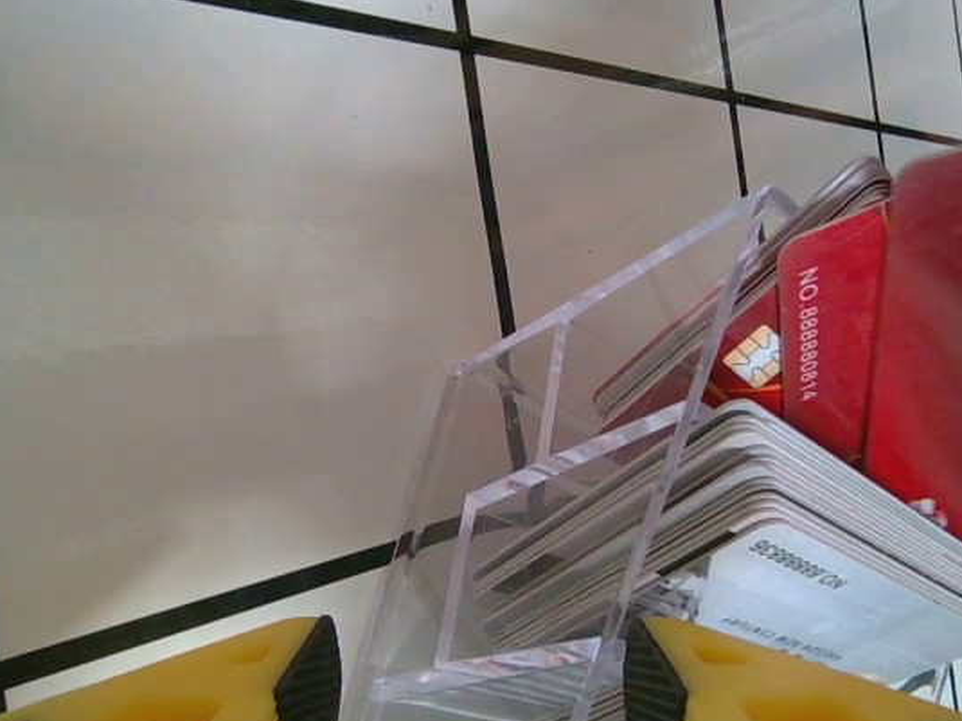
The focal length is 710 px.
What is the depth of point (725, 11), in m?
0.211
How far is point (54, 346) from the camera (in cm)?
10.1
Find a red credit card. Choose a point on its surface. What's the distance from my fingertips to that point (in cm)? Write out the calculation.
Where the fingertips would meet: pixel (480, 651), depth ≈ 9.4 cm
Red credit card: pixel (829, 267), depth ≈ 9.8 cm
Ahead = object depth - fingertip depth = 9.8 - 9.4 = 0.4 cm
Right of the fingertips ≈ 4.8 cm
Down from the fingertips ≈ -5.2 cm
Distance = √(ahead² + right² + down²) = √(0.4² + 4.8² + (-5.2)²) = 7.1 cm
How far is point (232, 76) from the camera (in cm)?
11.9
